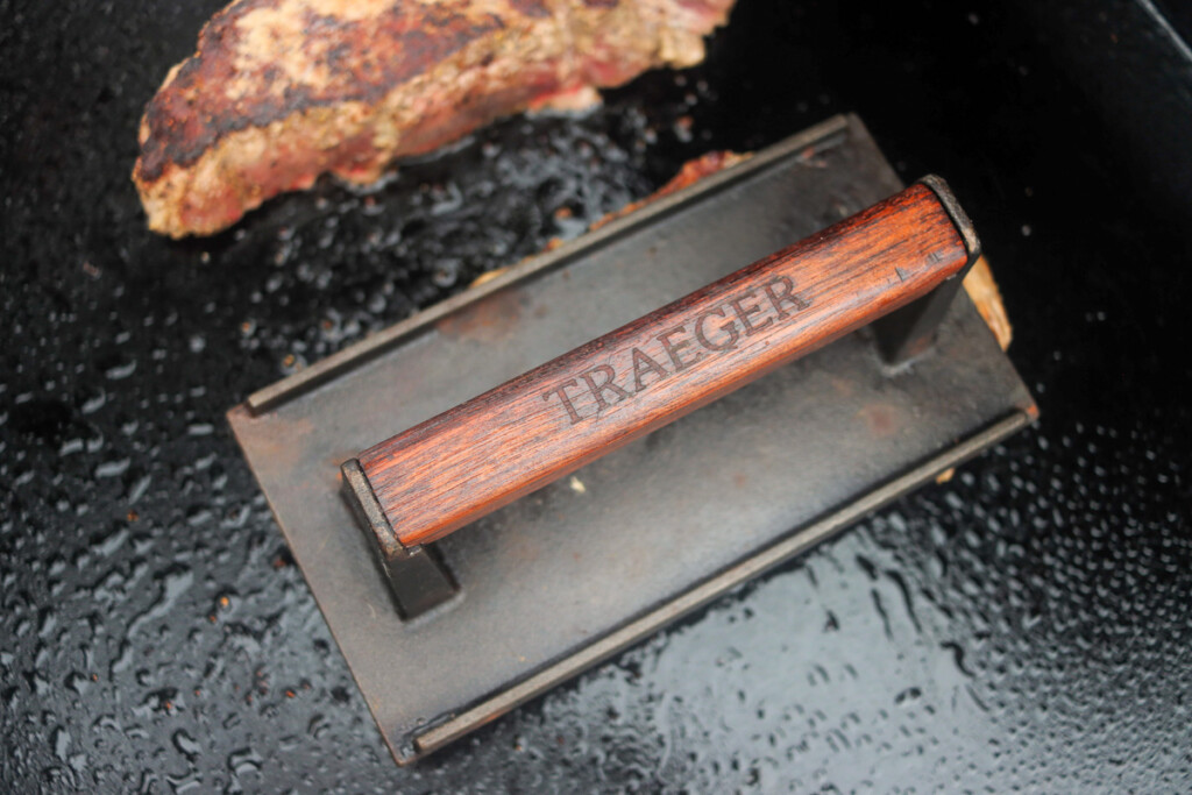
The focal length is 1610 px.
Estimate the actual length of the wooden handle. (Unit: mm) Answer in a sentence.
Answer:
Along its longest axis, the wooden handle measures 167 mm.
60 mm wide hole, the wooden handle pass or not
Answer:
yes
depth of the wooden handle
(Unit: mm) Answer in a sentence.
Answer:
The wooden handle appears at a camera distance of 404 mm.
